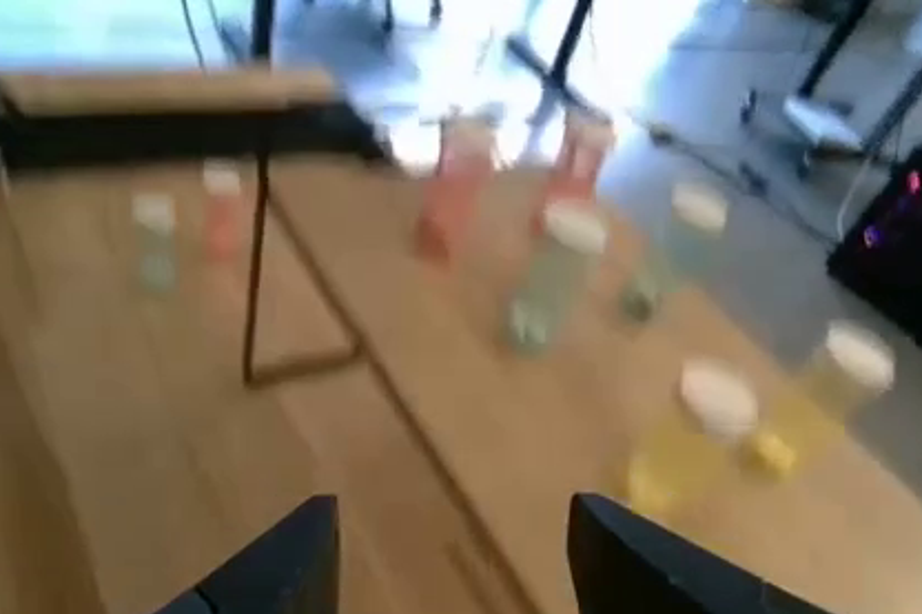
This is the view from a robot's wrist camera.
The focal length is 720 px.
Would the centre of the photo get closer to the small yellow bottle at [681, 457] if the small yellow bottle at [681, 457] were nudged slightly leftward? yes
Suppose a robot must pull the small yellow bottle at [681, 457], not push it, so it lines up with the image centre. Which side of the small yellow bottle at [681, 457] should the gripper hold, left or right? left
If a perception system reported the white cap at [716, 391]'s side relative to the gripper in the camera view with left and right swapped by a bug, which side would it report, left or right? left
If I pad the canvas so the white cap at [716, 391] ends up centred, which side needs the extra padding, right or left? right
